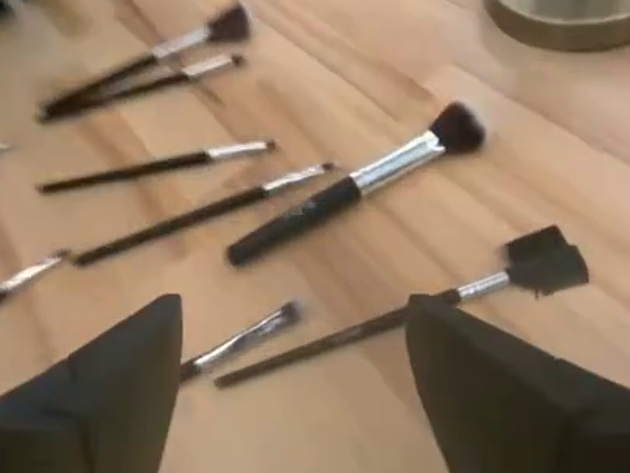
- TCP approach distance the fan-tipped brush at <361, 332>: 8.2 cm.
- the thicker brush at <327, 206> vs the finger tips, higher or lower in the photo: Higher.
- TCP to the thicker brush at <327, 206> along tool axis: 13.0 cm.
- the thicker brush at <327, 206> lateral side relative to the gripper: Right.
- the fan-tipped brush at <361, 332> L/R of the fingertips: Right.
